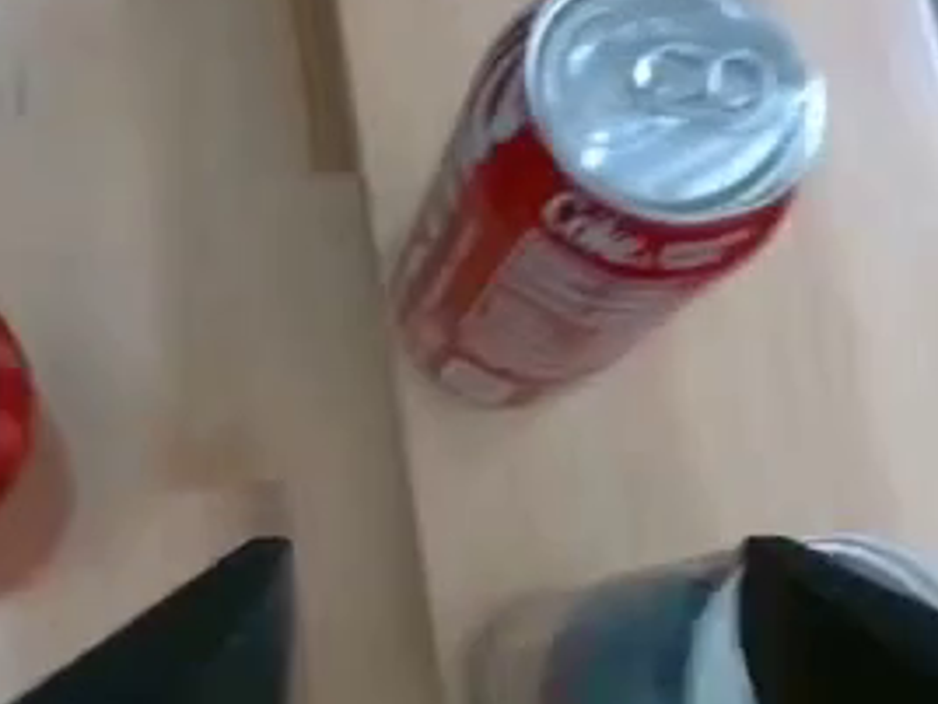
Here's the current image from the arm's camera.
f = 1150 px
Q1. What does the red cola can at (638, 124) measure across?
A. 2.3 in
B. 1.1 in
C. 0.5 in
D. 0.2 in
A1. A

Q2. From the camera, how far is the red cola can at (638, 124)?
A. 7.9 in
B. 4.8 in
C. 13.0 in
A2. A

